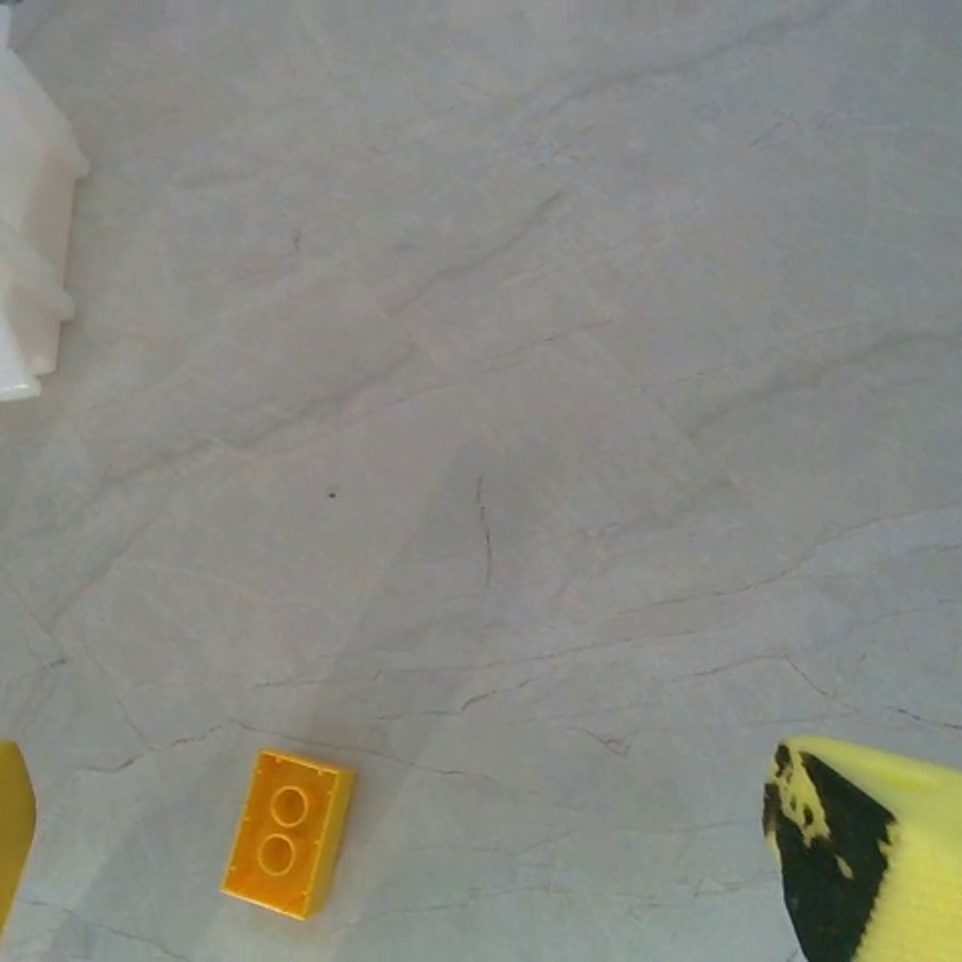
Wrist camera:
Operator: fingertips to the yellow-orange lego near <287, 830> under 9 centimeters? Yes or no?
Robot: No.
